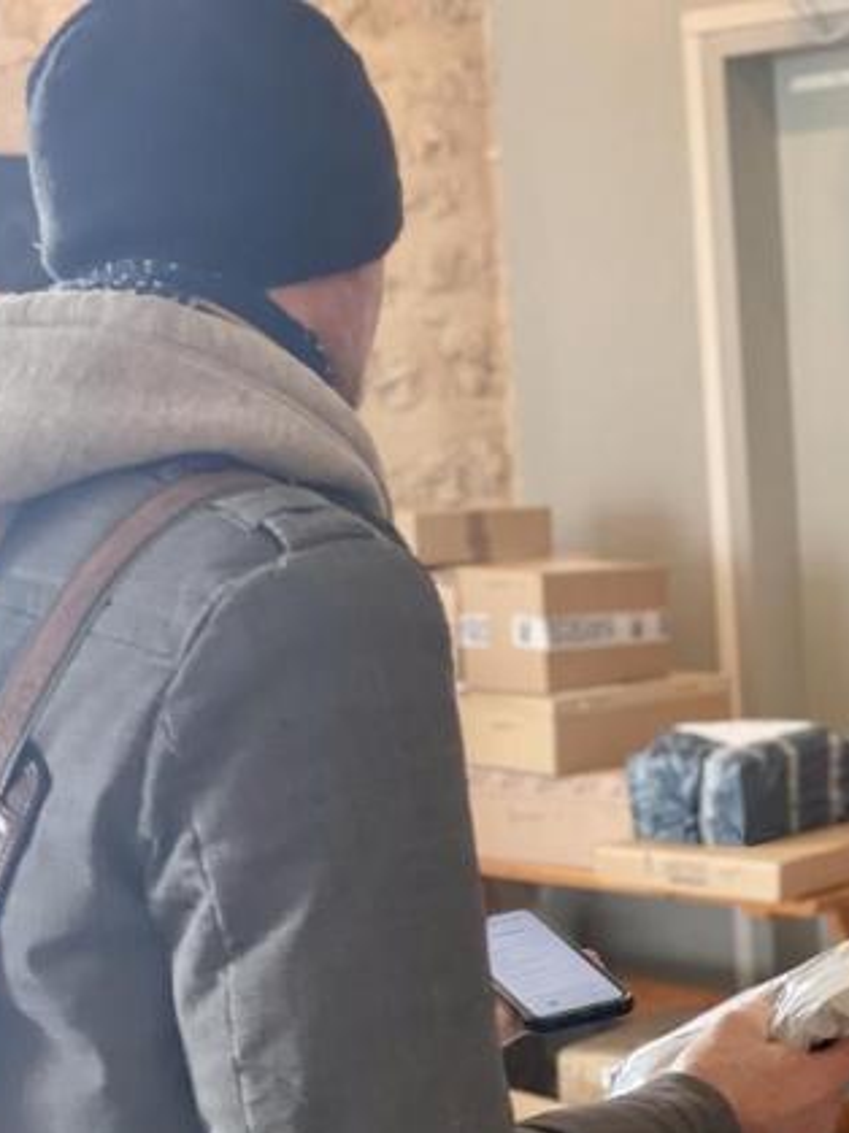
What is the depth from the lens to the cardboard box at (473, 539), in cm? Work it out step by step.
Opposite edges: (399, 530), (552, 518)
Actual size across the view ~ 30.1 cm
Size in the image = sqrt((552 - 399)**2 + (530 - 518)**2) = 153 px
Focal length ~ 2380 px
Depth = focal length * actual size / size in the image = 2380 * 30.1 / 153 = 468.2 cm
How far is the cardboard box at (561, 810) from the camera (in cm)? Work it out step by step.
Opposite edges: (472, 817), (632, 820)
Actual size across the view ~ 29.5 cm
Size in the image = sqrt((632 - 472)**2 + (820 - 817)**2) = 160 px
Depth = focal length * actual size / size in the image = 2380 * 29.5 / 160 = 438.8 cm
